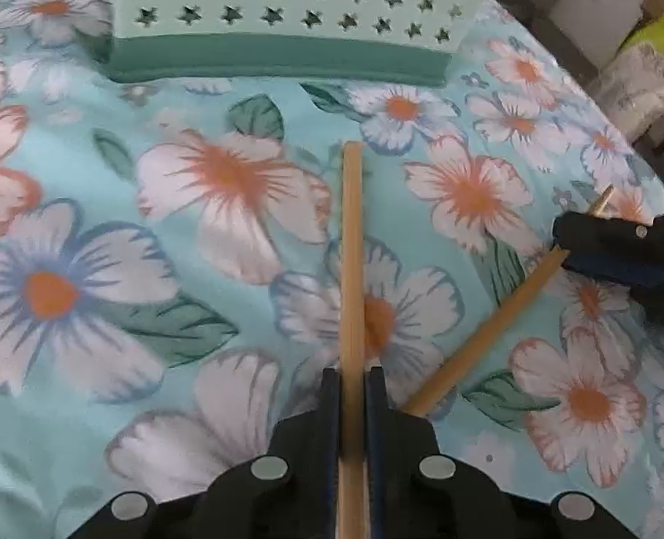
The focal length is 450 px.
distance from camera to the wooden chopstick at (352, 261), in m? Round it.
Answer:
0.14
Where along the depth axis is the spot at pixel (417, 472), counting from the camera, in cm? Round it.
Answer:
7
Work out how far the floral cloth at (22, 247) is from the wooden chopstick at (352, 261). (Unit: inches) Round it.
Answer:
4
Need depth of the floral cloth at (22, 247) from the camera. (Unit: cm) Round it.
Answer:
12
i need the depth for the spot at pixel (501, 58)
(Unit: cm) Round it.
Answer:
26
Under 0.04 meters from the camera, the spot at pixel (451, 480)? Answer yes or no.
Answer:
no
